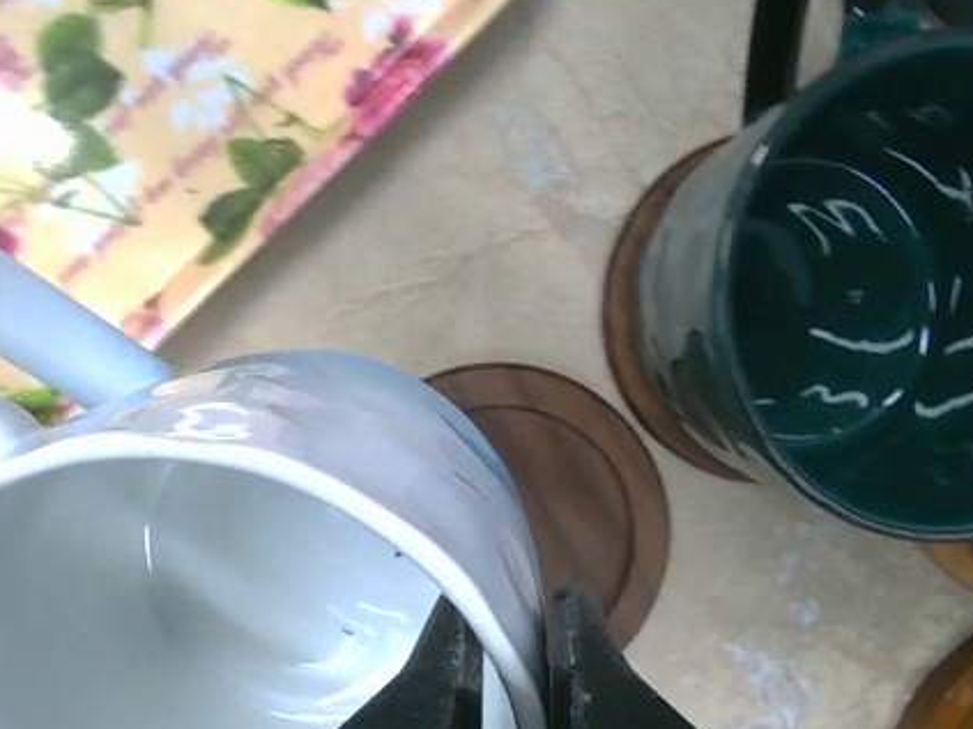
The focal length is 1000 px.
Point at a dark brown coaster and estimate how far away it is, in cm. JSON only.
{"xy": [583, 486], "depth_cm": 25.7}
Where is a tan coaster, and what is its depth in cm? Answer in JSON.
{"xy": [960, 704], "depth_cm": 27.7}
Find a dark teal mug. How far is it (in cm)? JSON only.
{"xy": [916, 279], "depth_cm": 24.8}
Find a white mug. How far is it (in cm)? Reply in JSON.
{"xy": [113, 622], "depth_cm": 16.2}
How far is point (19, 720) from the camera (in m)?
0.143
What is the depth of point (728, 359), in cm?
16.9
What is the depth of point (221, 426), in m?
0.112
